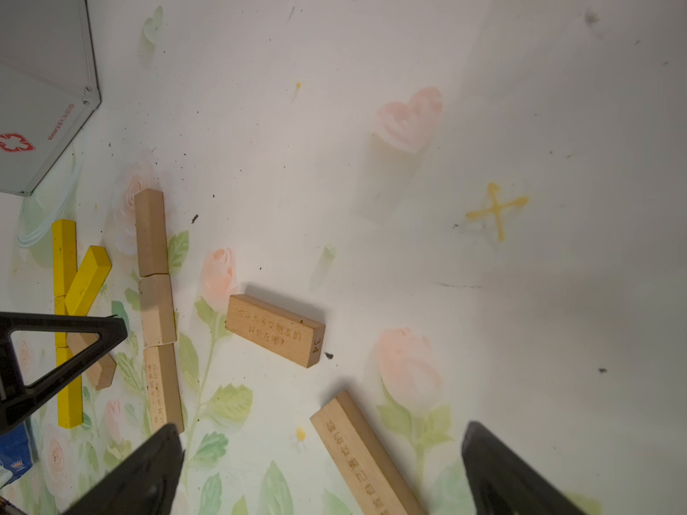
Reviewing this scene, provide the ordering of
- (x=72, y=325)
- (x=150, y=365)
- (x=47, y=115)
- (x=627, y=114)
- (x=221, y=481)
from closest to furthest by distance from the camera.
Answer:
(x=627, y=114) < (x=72, y=325) < (x=221, y=481) < (x=150, y=365) < (x=47, y=115)

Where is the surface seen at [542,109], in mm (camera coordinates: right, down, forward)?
(92, -64, 146)

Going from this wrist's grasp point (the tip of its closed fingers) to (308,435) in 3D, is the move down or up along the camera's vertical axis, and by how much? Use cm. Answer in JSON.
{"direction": "down", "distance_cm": 5.9}

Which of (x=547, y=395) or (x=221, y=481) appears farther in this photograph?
(x=221, y=481)

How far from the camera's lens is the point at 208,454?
0.23 m

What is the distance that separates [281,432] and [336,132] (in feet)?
0.65

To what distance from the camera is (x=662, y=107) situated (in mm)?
129

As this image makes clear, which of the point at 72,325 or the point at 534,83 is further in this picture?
the point at 72,325

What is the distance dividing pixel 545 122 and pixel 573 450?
0.14 meters

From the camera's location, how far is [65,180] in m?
0.36

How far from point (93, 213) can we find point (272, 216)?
0.915ft

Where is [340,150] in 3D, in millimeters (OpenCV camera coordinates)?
(-3, -64, 189)

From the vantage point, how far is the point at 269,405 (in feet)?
0.67

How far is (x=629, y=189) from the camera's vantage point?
0.431 feet

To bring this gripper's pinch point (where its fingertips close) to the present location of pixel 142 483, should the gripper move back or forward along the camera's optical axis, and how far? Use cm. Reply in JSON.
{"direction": "back", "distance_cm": 2.5}

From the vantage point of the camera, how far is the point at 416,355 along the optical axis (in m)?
0.16

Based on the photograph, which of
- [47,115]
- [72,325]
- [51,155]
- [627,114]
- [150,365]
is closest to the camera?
[627,114]

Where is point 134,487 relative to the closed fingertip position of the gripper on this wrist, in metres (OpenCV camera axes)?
(-0.044, -0.001, -0.028)

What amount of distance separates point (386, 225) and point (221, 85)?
7.30 inches

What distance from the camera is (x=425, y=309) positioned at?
0.16m

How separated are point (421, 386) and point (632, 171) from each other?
0.13 m

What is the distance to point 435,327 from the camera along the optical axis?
0.16 m

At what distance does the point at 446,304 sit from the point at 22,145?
521 millimetres

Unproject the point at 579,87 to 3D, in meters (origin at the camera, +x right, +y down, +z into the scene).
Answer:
(0.104, -0.070, 0.141)

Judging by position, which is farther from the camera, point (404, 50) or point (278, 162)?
point (278, 162)

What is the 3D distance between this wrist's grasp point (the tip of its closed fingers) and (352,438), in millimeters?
81

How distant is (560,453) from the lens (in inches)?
5.32
